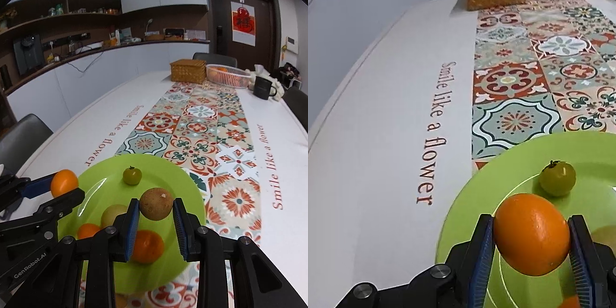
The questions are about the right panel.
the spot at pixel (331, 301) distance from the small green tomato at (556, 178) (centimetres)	22.8
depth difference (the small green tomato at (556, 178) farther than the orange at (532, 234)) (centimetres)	9.8
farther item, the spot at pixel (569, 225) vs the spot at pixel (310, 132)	spot at pixel (310, 132)
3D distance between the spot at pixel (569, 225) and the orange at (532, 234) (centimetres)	2.3
